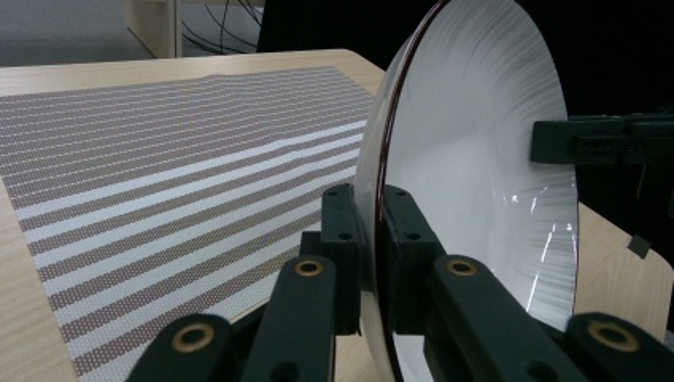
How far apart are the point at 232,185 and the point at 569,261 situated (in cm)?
26.1

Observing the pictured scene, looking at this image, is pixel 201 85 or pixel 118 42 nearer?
pixel 201 85

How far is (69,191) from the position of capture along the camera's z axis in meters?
0.263

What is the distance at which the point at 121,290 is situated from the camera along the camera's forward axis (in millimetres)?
221

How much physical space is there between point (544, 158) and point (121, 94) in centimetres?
40.2

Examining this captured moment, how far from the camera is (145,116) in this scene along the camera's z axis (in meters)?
0.353

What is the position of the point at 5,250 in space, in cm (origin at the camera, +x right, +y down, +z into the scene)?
(-21.1, 3.8, 21.9)

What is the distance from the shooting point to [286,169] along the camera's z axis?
1.167 ft

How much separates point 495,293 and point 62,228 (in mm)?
284

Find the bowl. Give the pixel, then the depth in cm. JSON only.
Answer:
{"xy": [469, 159], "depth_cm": 17.1}

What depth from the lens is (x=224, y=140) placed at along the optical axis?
361 millimetres

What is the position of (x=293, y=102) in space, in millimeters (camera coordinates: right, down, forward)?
(-58, -118, 460)

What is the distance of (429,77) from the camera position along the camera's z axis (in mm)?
133

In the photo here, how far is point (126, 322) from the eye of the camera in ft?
0.681

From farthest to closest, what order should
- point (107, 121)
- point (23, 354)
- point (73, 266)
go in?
point (107, 121) → point (73, 266) → point (23, 354)

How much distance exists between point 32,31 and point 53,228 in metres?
1.984

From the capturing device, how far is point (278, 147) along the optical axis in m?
0.378

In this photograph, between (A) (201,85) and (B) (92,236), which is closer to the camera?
(B) (92,236)
